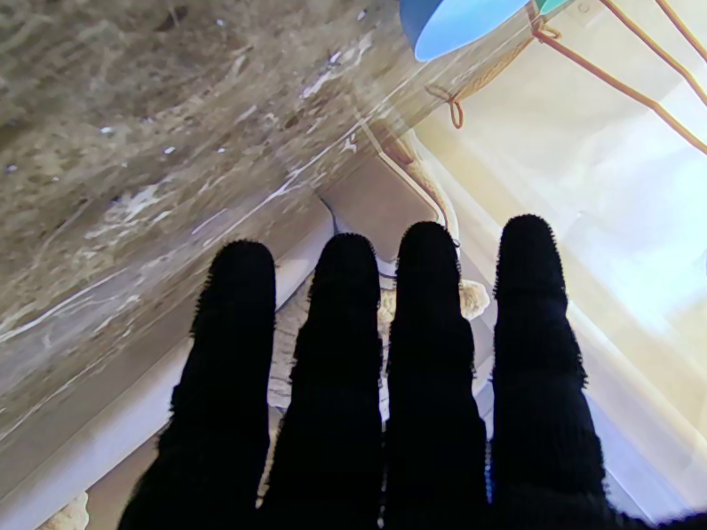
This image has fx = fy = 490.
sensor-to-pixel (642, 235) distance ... 503 millimeters
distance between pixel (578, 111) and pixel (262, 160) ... 430 millimeters
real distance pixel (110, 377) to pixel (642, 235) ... 583 millimeters
